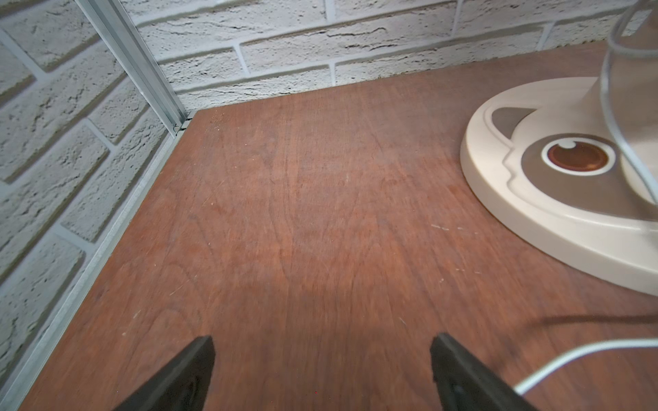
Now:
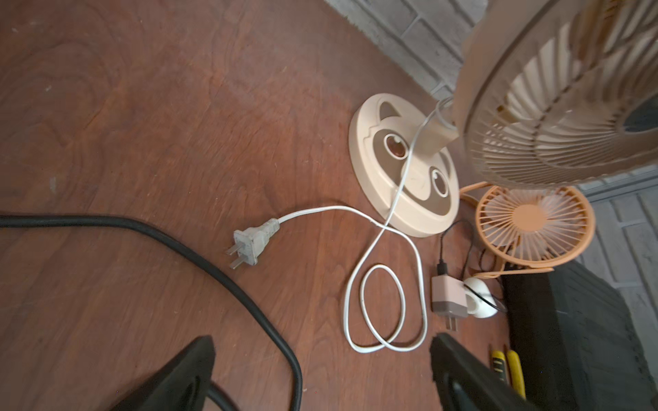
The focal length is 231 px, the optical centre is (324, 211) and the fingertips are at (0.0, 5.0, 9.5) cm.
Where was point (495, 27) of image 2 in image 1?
out of view
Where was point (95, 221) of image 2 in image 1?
out of view
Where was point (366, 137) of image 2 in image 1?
[511, 179]
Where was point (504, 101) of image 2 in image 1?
out of view
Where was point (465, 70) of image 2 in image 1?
out of view
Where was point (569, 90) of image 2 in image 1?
out of view
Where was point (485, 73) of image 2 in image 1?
out of view
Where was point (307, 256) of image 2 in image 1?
out of view
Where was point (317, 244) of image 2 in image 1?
out of view
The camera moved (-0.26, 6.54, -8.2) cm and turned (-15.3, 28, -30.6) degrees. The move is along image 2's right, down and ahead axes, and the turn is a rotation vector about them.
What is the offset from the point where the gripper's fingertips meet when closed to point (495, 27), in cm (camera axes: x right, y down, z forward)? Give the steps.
In image 1: out of view, so can't triangulate
Depth ≈ 15.9 cm
Right of the camera ≈ 11.8 cm
Down from the camera ≈ -11.9 cm
From the fingertips = (right, down, depth) - fingertips = (11.8, -11.9, 15.9) - (0.0, 5.0, 9.5) = (11.8, -16.9, 6.4) cm
Is that point where the fingertips would close? no
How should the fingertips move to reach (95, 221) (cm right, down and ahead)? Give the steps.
In image 1: out of view, so can't triangulate
Depth ≈ 15.0 cm
Right of the camera = (x - centre x) * depth / focal length = (95 - 324) * 15.0 / 231 = -14.9 cm
Down from the camera = (y - centre y) * depth / focal length = (221 - 211) * 15.0 / 231 = 0.6 cm
From the fingertips = (right, down, depth) - fingertips = (-14.9, 0.6, 15.0) - (0.0, 5.0, 9.5) = (-14.9, -4.4, 5.5) cm
Is that point where the fingertips would close? no
